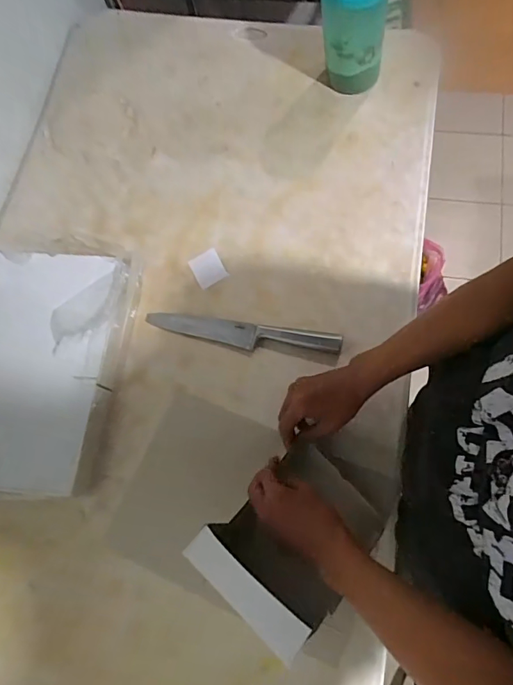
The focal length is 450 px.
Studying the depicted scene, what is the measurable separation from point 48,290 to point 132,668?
1.776 ft

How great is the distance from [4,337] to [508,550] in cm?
70.7

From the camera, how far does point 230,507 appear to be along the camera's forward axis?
66.6cm

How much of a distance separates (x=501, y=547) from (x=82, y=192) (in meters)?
0.82

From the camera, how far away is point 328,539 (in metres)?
0.51

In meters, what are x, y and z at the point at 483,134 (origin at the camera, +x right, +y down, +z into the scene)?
(0.812, -0.740, 1.498)

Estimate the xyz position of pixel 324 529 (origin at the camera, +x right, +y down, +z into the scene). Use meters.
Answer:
(0.081, 0.213, 0.518)

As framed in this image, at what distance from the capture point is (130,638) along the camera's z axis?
62.9 cm

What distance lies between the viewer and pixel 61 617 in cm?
65.9

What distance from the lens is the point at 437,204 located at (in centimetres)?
141.7

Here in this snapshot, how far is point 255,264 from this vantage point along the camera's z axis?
0.74 meters

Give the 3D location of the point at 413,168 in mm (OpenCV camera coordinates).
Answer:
(273, -300, 740)

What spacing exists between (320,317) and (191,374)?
21.7cm

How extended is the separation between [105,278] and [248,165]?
0.31 metres

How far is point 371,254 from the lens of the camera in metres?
0.71

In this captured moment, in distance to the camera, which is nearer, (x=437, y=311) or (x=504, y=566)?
(x=504, y=566)

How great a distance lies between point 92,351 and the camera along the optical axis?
69.8 cm

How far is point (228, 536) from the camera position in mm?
516

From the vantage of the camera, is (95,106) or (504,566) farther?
(95,106)

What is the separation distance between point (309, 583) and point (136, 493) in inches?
11.85

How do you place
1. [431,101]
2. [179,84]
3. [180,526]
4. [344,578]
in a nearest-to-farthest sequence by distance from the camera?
[344,578]
[180,526]
[431,101]
[179,84]

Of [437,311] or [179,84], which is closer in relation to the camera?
[437,311]

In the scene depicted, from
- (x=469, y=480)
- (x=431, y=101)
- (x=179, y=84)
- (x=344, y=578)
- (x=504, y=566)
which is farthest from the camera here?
(x=179, y=84)
